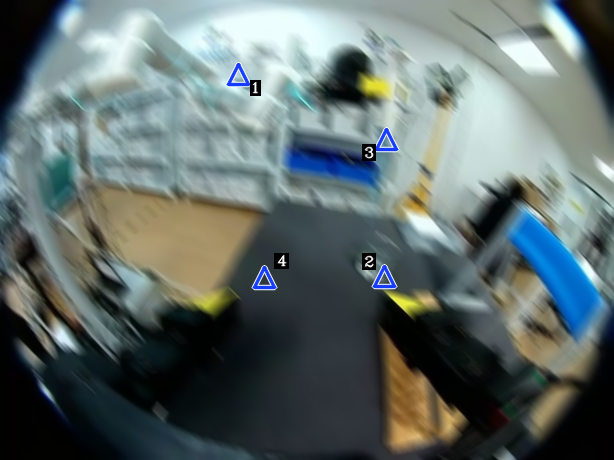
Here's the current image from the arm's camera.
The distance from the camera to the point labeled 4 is 38.4 centimeters.
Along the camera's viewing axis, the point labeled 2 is 43.4 centimeters out.
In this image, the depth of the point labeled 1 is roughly 145.0 centimeters.
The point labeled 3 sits 25.3 centimeters from the camera.
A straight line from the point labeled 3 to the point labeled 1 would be 194.8 centimeters long.
